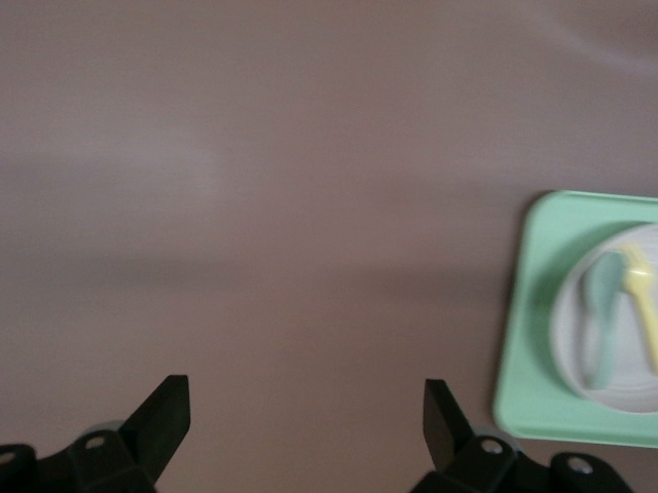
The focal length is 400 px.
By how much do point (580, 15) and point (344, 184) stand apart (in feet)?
0.856

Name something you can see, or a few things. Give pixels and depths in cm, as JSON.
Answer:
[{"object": "fork", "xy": [643, 298], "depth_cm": 38.9}]

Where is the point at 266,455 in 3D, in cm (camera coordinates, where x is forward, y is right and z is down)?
(43.7, -7.2, 22.6)

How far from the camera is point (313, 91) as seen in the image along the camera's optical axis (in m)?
0.370

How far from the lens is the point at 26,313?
0.408 meters

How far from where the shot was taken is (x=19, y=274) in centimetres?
40.1

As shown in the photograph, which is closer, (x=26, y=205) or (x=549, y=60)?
(x=549, y=60)

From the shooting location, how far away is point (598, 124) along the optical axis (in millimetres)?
375

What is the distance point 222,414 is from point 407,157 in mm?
331

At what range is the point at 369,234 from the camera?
39.4 centimetres

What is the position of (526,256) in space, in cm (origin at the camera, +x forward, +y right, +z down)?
(39.2, 19.3, 0.5)

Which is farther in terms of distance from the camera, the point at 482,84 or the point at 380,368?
the point at 380,368

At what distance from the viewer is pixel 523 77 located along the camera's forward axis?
1.206 feet

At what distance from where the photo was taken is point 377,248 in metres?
0.396

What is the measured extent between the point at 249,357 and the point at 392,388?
155mm

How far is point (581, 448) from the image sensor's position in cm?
43.3

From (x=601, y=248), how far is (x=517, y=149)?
0.421 ft
